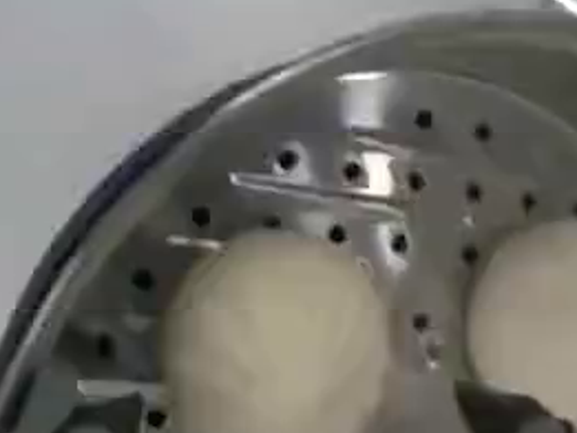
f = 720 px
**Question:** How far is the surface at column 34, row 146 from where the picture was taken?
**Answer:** 0.364 m

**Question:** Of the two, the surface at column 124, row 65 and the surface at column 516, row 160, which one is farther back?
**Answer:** The surface at column 124, row 65

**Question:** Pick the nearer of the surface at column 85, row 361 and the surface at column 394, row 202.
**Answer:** The surface at column 85, row 361

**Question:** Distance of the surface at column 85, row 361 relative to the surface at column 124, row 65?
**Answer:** 0.191 m

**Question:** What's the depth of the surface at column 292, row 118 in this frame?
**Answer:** 0.255 m

